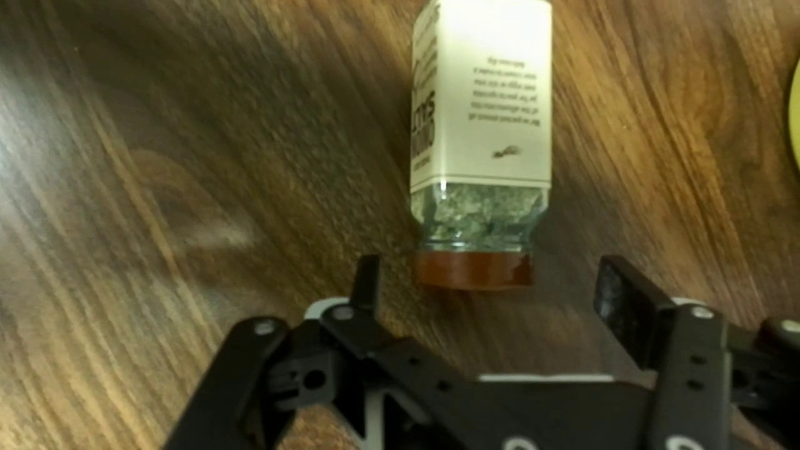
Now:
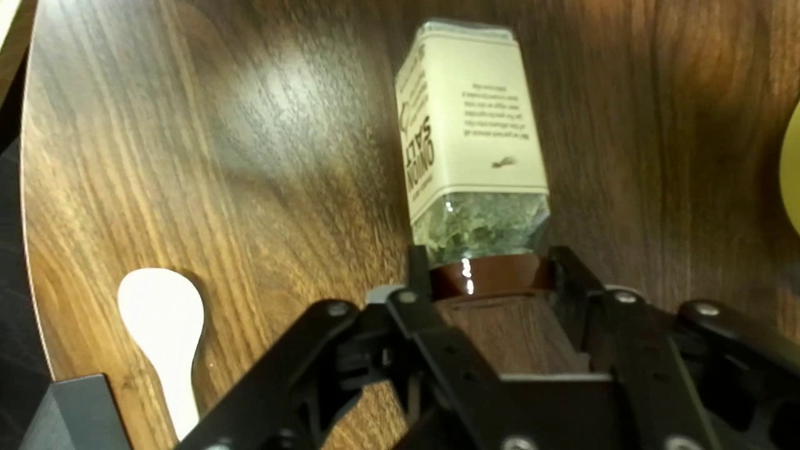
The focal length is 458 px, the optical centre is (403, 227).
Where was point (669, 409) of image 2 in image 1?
on the gripper
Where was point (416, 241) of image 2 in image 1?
moved
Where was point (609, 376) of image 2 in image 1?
on the gripper
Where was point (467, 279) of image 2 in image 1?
moved
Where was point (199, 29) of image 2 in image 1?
[166, 176]
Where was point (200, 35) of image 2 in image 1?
[167, 183]
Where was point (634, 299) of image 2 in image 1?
on the gripper
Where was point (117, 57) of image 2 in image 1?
[65, 235]
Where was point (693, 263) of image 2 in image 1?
[757, 283]
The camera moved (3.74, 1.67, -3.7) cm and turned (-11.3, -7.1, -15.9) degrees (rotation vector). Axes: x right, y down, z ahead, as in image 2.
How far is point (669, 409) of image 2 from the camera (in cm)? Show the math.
Same point in image 1: it moves with the camera, so can't triangulate
Depth ~ 7.7 cm
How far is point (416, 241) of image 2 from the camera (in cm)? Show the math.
Same point in image 1: it moved, so can't triangulate
Depth ~ 17.3 cm
